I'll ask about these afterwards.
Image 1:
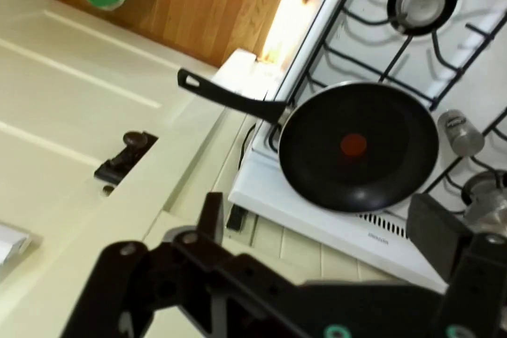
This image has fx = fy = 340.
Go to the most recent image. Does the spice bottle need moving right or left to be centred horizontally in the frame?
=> Left.
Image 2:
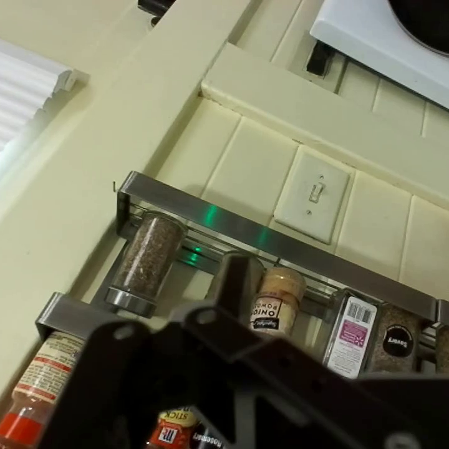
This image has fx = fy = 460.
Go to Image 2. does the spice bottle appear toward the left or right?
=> Left.
